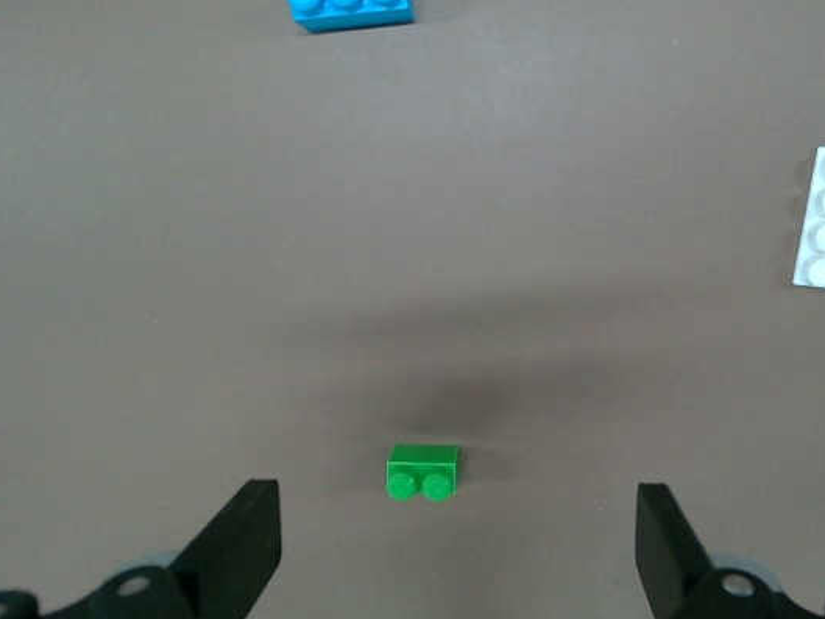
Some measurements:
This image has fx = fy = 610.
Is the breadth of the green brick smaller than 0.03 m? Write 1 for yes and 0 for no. 0
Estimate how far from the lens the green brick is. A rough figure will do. ~0.54 m
